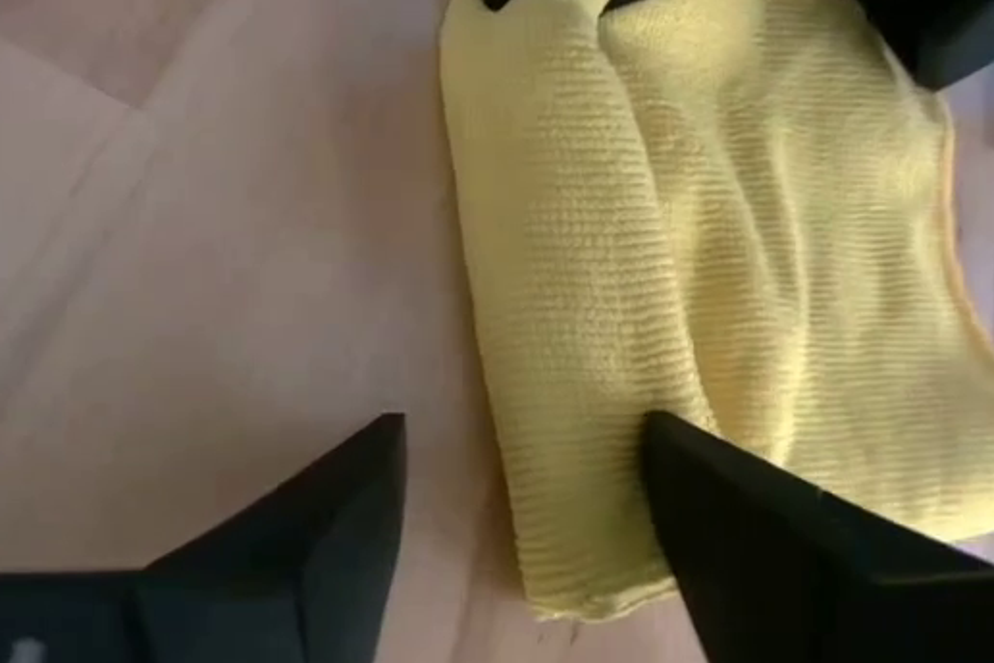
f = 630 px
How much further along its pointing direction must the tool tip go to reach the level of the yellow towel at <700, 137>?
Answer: 4.3 cm
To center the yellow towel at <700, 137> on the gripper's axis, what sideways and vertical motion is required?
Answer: 3.9 cm to the right, 4.8 cm up
